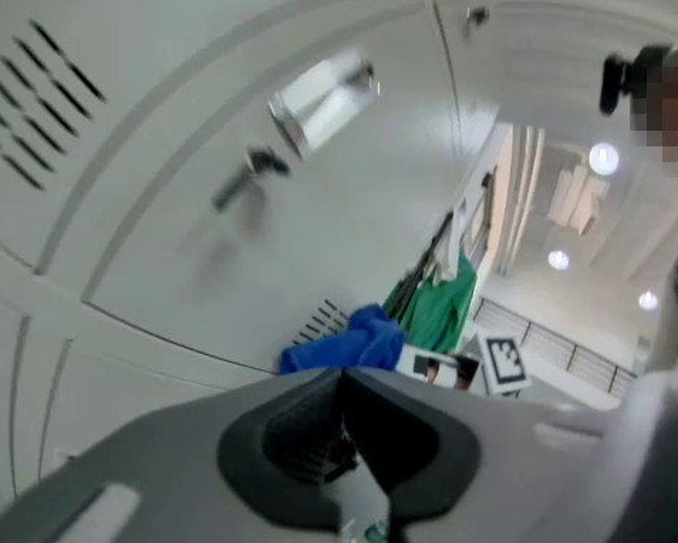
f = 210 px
### Which is the closer of the two, pixel (181, 87) or pixel (432, 181)?
Pixel (181, 87)

### Depth-wise, pixel (506, 212) or pixel (246, 391): which comes first?
Pixel (246, 391)

### If I'm looking through this camera, how far away is pixel (334, 61), in cm?
About 12.1cm

### What's the camera depth reading for pixel (273, 78), in cm?
About 10.4cm

### please estimate depth for pixel (199, 255)
(in cm)
About 12.5cm

